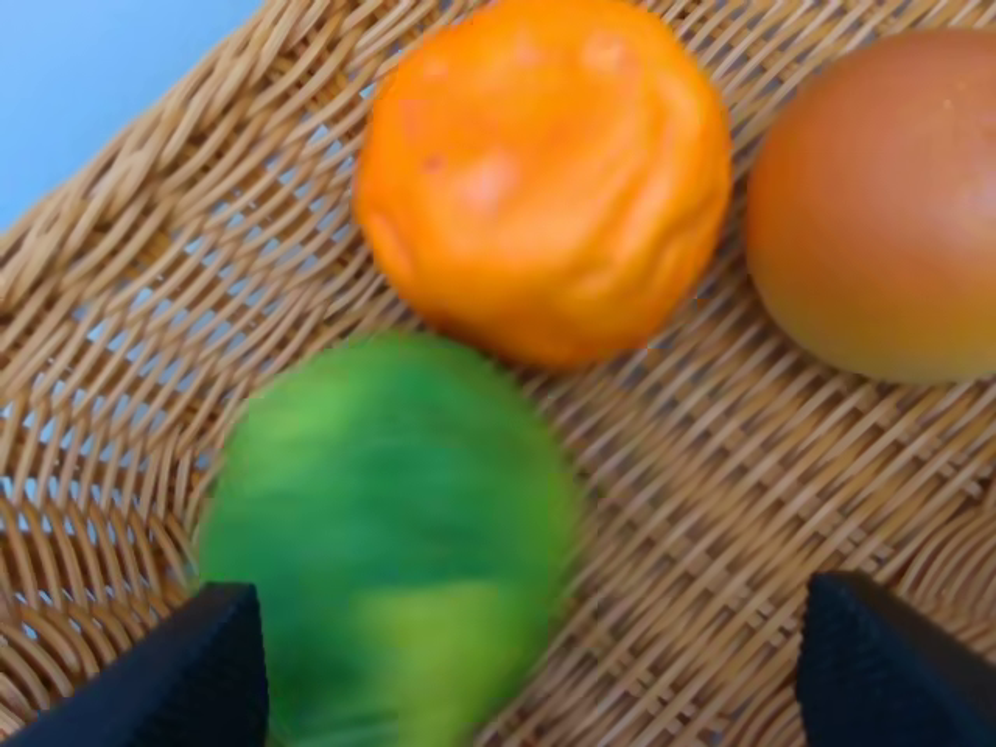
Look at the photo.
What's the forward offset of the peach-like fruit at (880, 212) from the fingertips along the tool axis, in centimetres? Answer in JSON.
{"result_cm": 4.9}
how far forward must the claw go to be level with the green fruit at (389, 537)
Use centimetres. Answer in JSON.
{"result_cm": 1.3}
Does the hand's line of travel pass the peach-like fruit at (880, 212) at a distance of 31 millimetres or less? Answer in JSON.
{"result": false}
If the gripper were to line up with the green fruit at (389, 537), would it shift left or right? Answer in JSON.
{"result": "left"}
